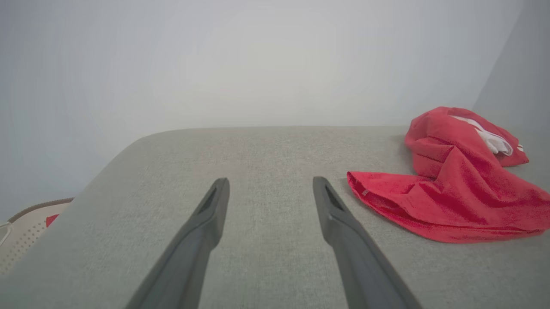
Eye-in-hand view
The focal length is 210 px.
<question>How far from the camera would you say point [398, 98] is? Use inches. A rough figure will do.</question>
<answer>I'd estimate 26 in.</answer>
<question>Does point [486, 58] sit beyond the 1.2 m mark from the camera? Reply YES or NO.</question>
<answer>NO.</answer>
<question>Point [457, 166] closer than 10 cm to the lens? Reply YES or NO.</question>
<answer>NO.</answer>
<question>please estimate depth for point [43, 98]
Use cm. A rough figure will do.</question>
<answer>I'd estimate 55 cm.</answer>
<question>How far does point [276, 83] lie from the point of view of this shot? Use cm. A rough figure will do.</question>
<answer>It's 60 cm away.</answer>
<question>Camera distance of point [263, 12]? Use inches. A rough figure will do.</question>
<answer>It's 20 in away.</answer>
